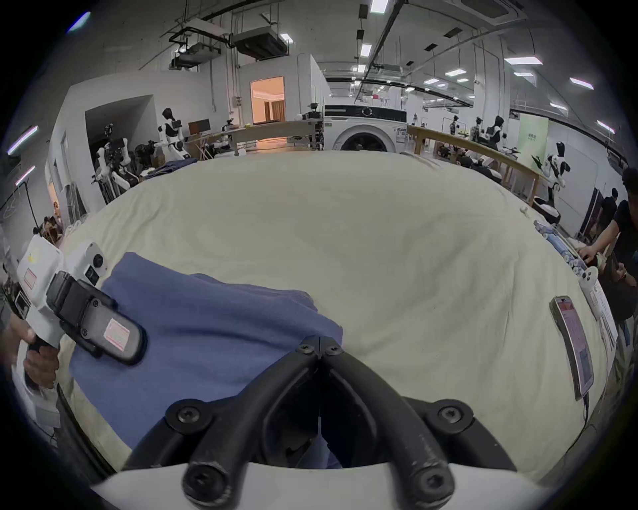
depth of the surface at [210, 203]:
13.3 inches
less depth (the surface at [314, 197] vs the surface at [475, 297]):
the surface at [475, 297]
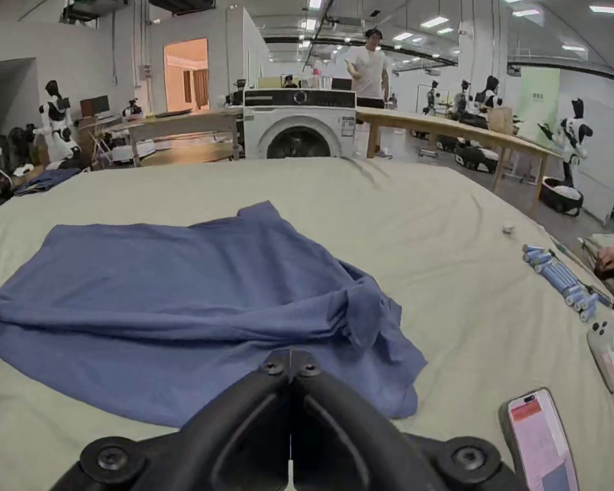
depth of the surface at [234, 164]:
33.7 inches
less depth (the surface at [221, 104] vs the surface at [265, 82]):
the surface at [221, 104]
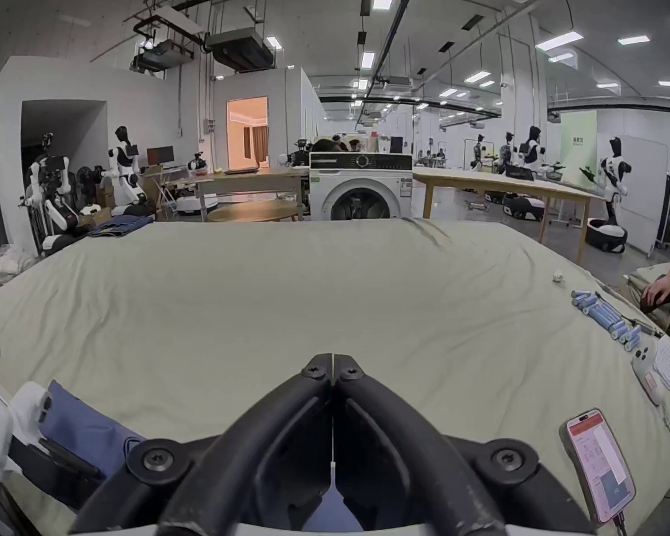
depth of the surface at [516, 248]:
27.6 inches
less depth (the surface at [351, 52] vs the surface at [421, 179]):
the surface at [421, 179]
